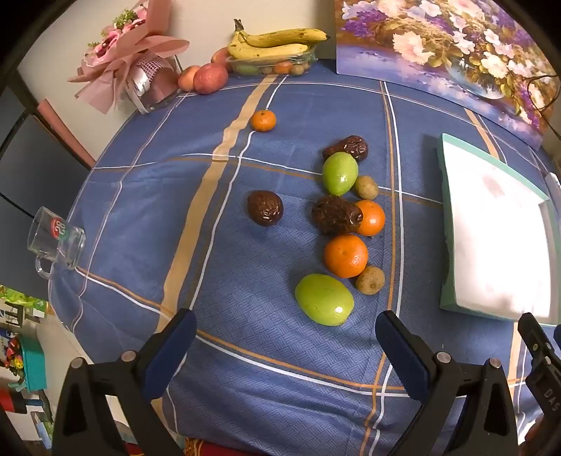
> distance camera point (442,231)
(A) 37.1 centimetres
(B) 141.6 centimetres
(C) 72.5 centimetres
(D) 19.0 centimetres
D
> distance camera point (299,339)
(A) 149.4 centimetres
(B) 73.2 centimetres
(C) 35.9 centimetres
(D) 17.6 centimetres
D
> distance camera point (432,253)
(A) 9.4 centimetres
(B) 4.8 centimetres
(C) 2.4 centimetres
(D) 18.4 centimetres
D
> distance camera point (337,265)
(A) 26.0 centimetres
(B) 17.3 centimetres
B
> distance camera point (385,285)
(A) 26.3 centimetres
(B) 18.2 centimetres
B
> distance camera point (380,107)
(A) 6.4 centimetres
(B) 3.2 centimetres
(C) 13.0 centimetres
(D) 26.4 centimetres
D
